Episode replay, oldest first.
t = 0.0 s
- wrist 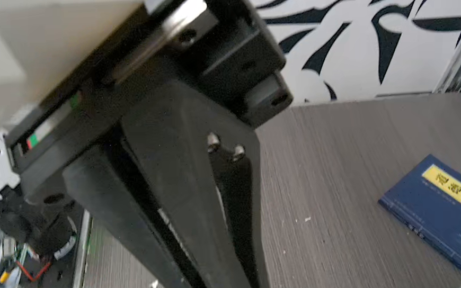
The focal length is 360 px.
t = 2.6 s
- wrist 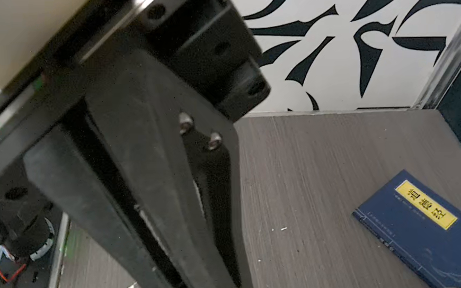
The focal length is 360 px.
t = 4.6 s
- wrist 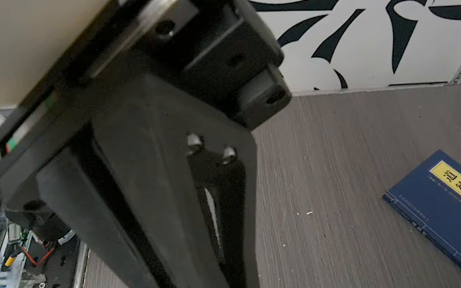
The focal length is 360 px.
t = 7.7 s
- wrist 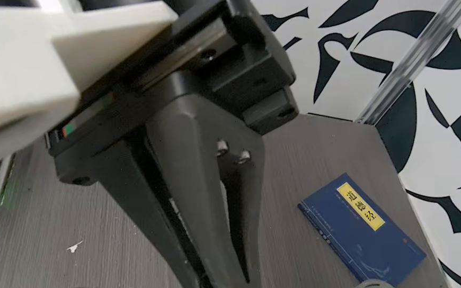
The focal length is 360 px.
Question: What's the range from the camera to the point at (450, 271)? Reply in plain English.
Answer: Around 651 mm.

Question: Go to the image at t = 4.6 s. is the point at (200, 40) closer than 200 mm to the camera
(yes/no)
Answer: Yes.

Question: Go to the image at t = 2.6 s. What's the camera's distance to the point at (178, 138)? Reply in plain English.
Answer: Roughly 102 mm.

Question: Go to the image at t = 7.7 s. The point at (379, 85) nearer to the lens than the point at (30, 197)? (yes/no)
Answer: No.

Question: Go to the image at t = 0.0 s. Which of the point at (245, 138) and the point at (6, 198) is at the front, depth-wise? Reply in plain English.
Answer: The point at (245, 138) is nearer.

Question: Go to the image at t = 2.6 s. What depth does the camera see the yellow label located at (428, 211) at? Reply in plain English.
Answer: 580 mm from the camera.

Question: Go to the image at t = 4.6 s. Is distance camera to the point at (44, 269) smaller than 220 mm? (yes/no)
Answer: No.

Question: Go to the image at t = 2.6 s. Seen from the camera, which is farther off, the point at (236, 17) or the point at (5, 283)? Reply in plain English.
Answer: The point at (5, 283) is the more distant one.

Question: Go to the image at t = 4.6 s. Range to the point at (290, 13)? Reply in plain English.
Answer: 669 mm, roughly.

